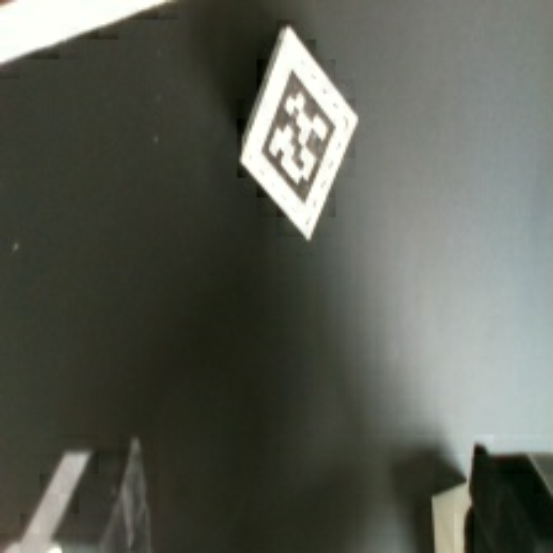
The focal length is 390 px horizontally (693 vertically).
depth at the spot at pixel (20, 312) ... 6.8 in.
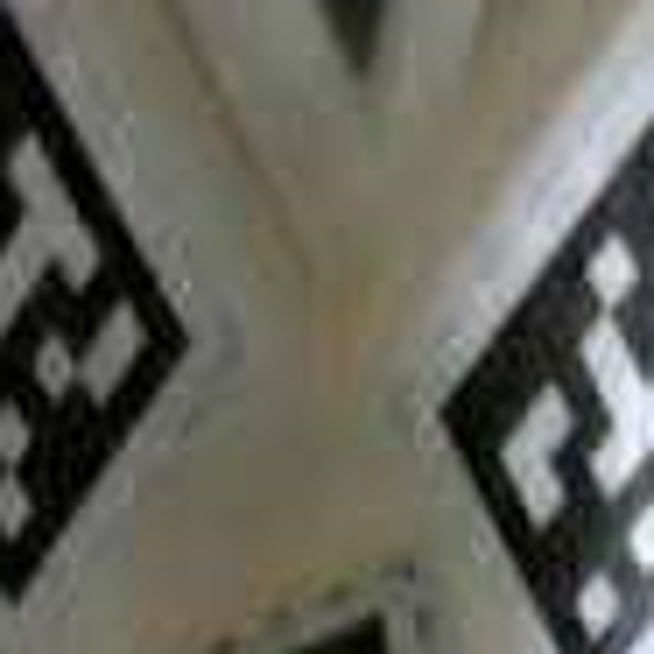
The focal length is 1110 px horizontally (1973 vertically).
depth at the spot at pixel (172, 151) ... 3.3 in.
